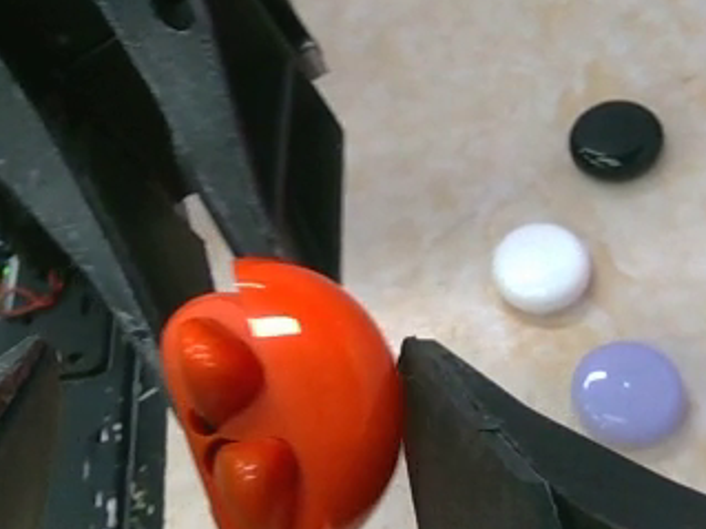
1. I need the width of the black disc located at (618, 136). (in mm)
~47 mm
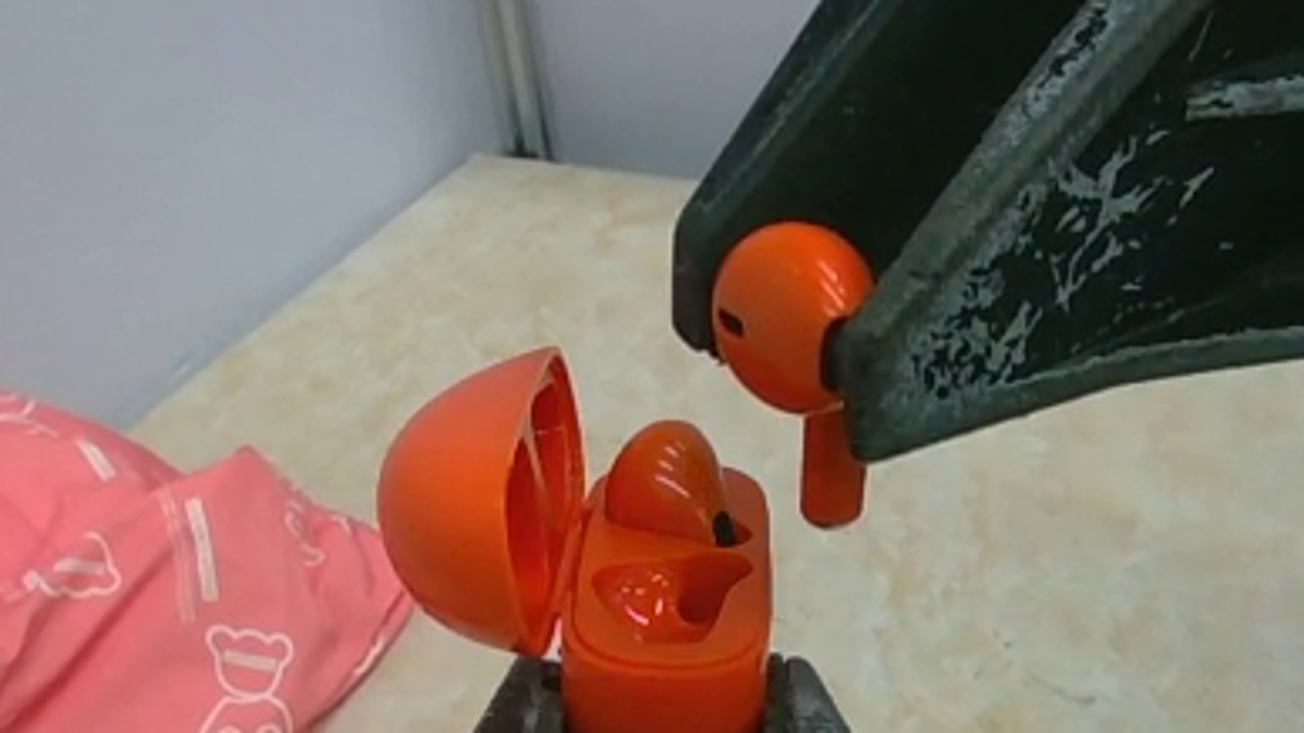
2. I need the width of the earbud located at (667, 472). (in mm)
~12 mm
